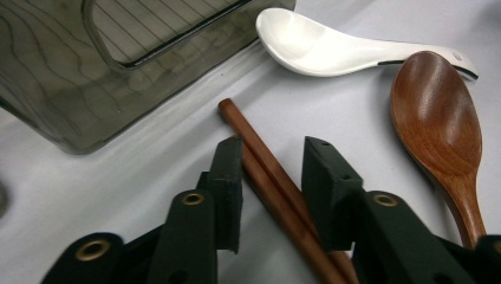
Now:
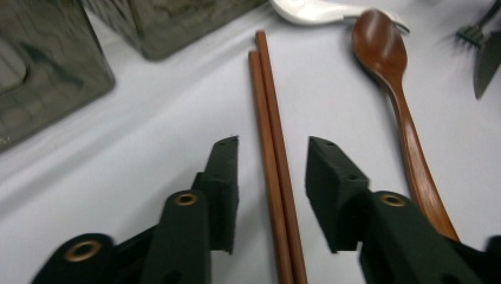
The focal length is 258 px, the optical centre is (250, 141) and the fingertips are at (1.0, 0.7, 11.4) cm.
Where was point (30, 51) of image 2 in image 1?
out of view
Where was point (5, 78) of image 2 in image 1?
out of view
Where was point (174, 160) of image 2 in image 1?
out of view
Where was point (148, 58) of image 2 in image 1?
[68, 150]
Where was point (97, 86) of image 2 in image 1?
out of view
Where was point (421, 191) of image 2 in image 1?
out of view
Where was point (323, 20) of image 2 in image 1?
[345, 69]
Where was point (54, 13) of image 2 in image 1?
out of view
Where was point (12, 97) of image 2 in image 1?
out of view
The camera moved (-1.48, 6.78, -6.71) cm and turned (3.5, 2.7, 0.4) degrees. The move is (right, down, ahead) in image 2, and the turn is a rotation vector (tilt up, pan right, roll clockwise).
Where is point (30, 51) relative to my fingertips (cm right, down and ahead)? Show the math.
In image 1: out of view, so can't triangulate
Depth by eye ≈ 11.0 cm
Right of the camera = (x - centre x) × depth / focal length = (30 - 250) × 11.0 / 258 = -9.4 cm
Down from the camera = (y - centre y) × depth / focal length = (51 - 141) × 11.0 / 258 = -3.8 cm
Offset = (right, down, depth) - fingertips = (-9.4, -3.8, 11.0) - (1.0, 0.7, 11.4) = (-10.4, -4.5, -0.4) cm
Between the fingers? no
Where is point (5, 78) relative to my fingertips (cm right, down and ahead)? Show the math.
In image 1: out of view, so can't triangulate
Depth by eye ≈ 11.0 cm
Right of the camera ≈ -10.6 cm
Down from the camera ≈ -2.7 cm
Offset = (right, down, depth) - fingertips = (-10.6, -2.7, 11.0) - (1.0, 0.7, 11.4) = (-11.6, -3.4, -0.4) cm
Between the fingers? no
